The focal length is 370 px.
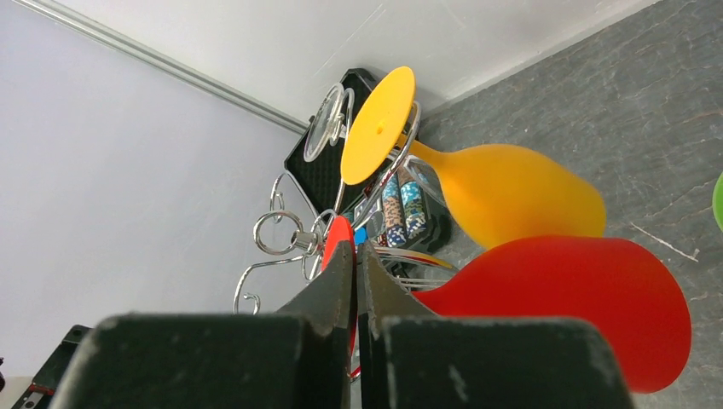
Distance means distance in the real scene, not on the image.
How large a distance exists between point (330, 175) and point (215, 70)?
37.7cm

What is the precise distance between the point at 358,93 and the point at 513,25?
1.016 feet

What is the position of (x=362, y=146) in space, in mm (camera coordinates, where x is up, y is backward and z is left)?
(36, -225, -2)

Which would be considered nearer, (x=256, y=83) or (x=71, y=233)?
(x=71, y=233)

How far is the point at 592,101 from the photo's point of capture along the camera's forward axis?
0.48 m

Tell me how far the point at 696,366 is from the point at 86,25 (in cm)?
114.0

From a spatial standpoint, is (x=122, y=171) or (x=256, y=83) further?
(x=256, y=83)

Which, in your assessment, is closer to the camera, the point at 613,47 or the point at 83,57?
the point at 613,47

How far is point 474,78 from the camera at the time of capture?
2.315 ft

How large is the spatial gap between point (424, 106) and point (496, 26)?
255 mm

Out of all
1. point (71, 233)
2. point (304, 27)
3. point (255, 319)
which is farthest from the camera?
point (71, 233)

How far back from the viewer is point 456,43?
0.64m

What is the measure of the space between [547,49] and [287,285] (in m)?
0.78

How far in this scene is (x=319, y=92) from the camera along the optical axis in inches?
34.79

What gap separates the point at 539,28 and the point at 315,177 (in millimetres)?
557

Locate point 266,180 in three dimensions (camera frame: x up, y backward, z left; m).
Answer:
(0.069, -0.991, 0.251)

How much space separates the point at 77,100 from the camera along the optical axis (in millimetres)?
788

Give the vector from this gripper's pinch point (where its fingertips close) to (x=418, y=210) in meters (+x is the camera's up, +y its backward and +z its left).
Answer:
(0.008, -0.475, -0.101)

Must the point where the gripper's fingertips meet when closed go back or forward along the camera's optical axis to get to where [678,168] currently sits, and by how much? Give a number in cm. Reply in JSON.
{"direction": "forward", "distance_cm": 22.5}

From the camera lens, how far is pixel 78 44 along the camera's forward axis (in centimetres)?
80.1

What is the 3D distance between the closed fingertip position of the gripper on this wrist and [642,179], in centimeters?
40.2

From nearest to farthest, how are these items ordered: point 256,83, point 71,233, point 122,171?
point 71,233 → point 122,171 → point 256,83

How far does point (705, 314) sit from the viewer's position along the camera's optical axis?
321 millimetres

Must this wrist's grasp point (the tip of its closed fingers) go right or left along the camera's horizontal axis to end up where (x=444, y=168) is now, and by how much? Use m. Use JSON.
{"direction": "right", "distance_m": 0.056}

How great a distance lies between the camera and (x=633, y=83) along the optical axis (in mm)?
444

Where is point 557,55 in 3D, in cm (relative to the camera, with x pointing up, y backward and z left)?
(22.9, -55.9, -30.2)

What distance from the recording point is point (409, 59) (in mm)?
709
